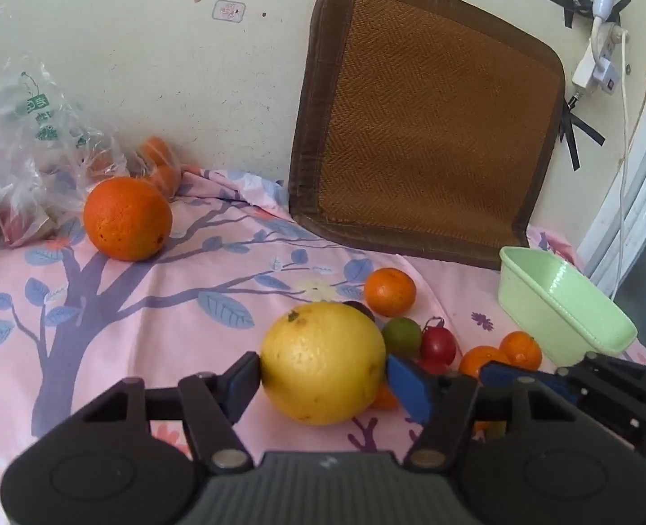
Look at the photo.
[request] Which is farther away in this picture, the spot at pixel column 398, row 266 or the spot at pixel column 543, row 193?
[reply] The spot at pixel column 543, row 193.
[request] From the camera, how far is the spot at pixel column 77, row 197?
[reply] 9.6in.
[request] Estimate, in the real 3D scene, the distance from the spot at pixel column 77, row 197 to the spot at pixel column 543, row 193.
[reply] 26.3in.
